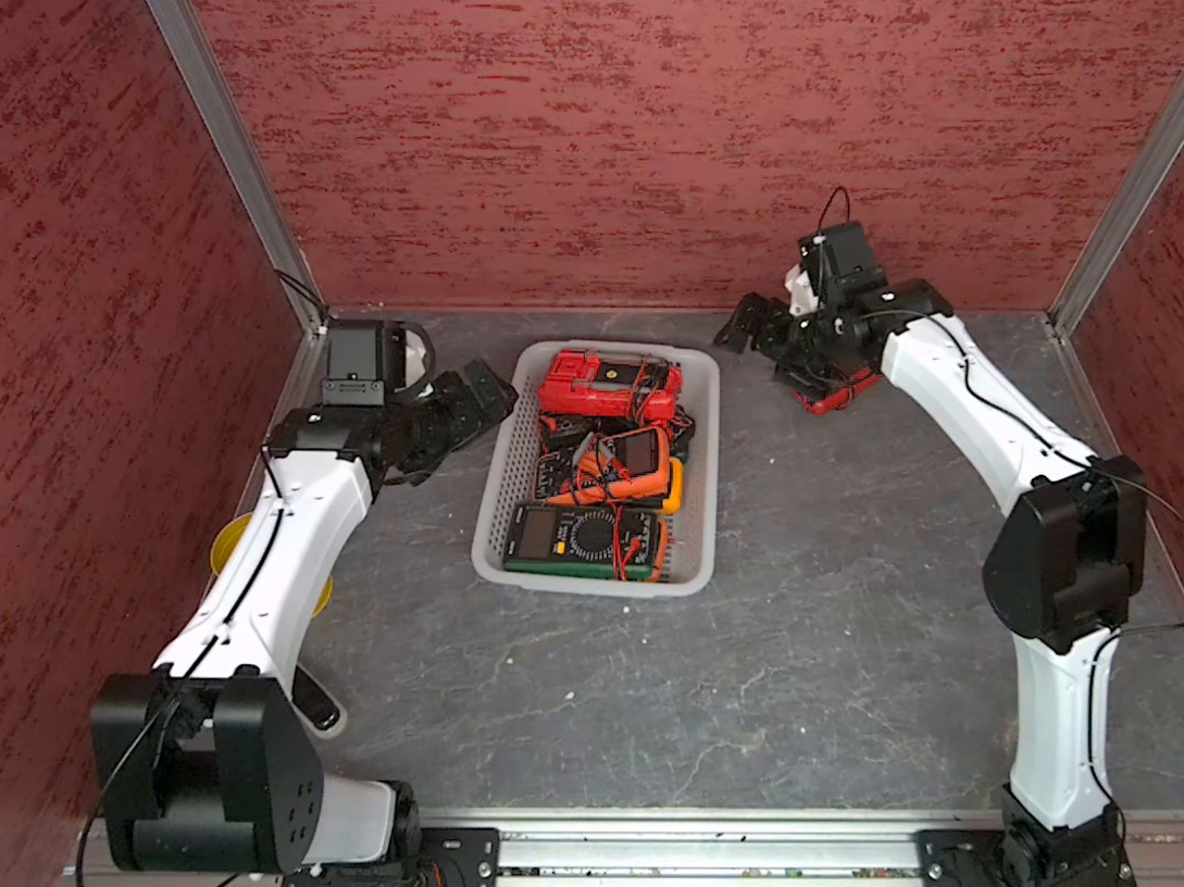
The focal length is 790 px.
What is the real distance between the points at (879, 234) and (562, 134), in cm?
47.9
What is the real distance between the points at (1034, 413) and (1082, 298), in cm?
77.3
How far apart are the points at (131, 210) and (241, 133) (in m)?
0.22
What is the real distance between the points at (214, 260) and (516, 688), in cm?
65.4
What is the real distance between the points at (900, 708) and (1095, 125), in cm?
77.0
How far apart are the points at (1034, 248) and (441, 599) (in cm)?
97.5
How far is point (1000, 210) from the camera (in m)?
1.12
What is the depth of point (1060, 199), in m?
1.11
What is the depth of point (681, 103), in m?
0.99
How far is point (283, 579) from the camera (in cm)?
47.8
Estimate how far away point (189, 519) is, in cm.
95.1
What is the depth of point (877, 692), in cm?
86.9
